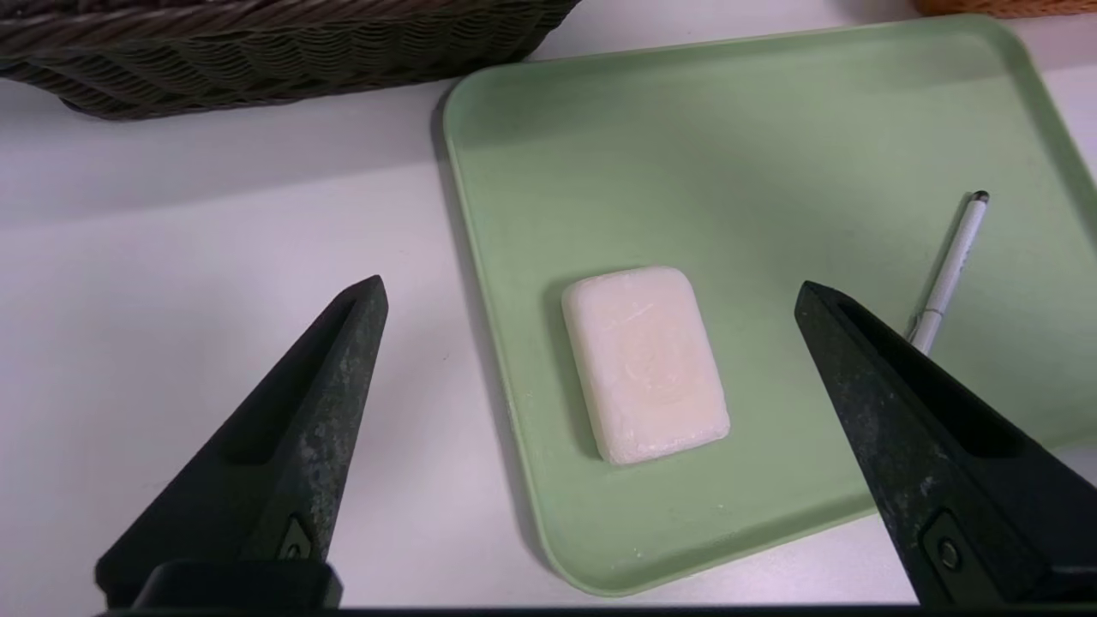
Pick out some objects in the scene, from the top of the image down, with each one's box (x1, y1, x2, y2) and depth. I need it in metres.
1. dark brown wicker basket: [0, 0, 579, 119]; 0.209 m
2. green tray: [444, 16, 1097, 596]; 0.328 m
3. white pen: [911, 190, 989, 356]; 0.296 m
4. white soap bar: [562, 267, 730, 464]; 0.247 m

